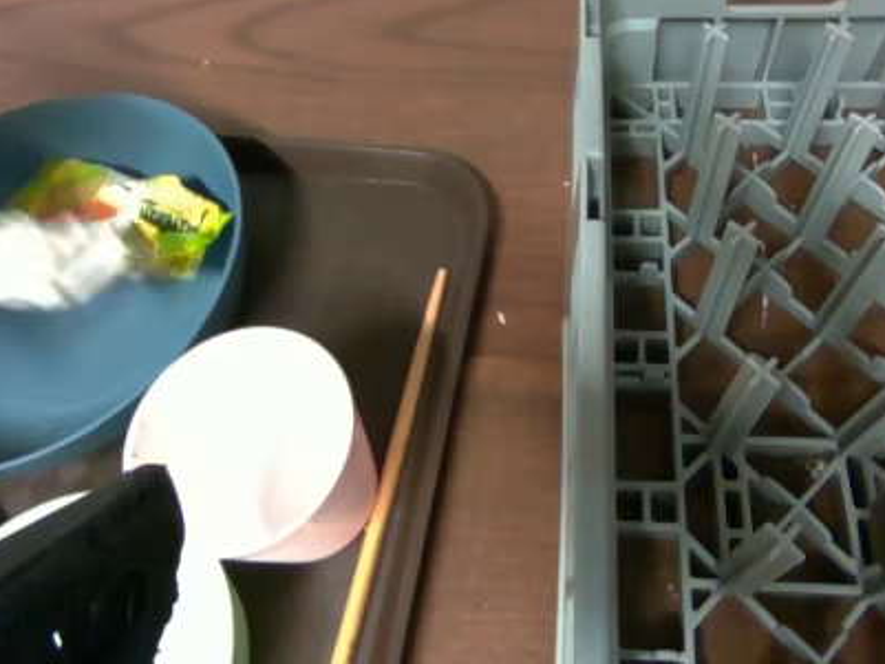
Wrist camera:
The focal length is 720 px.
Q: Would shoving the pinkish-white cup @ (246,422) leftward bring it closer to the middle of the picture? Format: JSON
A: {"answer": "no"}
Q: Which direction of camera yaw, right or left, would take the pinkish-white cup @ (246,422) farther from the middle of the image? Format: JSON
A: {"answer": "right"}
